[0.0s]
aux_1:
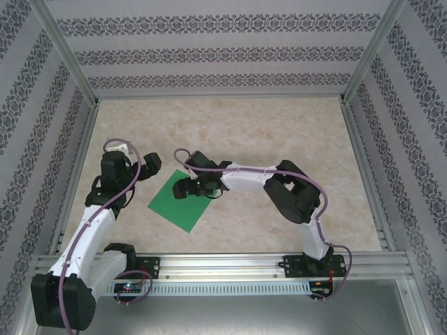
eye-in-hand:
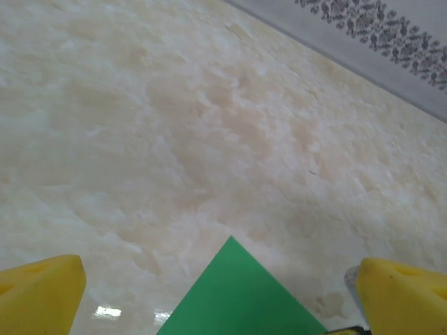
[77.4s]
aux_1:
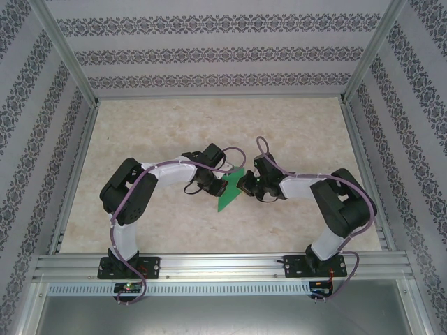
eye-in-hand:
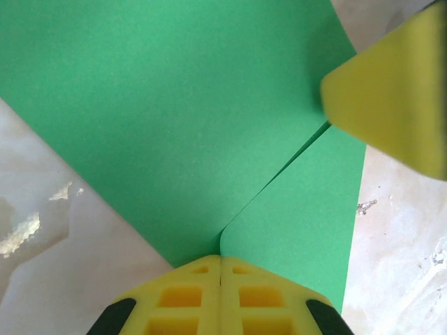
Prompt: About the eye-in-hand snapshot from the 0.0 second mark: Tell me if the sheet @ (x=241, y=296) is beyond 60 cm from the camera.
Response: Nope.

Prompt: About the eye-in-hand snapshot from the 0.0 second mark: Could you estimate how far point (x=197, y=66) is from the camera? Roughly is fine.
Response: Point (x=197, y=66) sits 36 cm from the camera.

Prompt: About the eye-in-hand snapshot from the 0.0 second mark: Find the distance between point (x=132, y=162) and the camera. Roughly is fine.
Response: The distance from the camera to point (x=132, y=162) is 27 cm.

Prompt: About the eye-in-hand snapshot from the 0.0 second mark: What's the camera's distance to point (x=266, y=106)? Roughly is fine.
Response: The distance between the lens and point (x=266, y=106) is 38 cm.

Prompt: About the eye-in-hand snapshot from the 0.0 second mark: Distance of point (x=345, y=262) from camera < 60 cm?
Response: Yep.

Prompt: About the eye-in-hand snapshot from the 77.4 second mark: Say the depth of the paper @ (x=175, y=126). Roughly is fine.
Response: The image puts the paper @ (x=175, y=126) at a depth of 8 cm.

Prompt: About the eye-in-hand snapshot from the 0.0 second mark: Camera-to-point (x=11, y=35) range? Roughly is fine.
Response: From the look of it, point (x=11, y=35) is 27 cm from the camera.

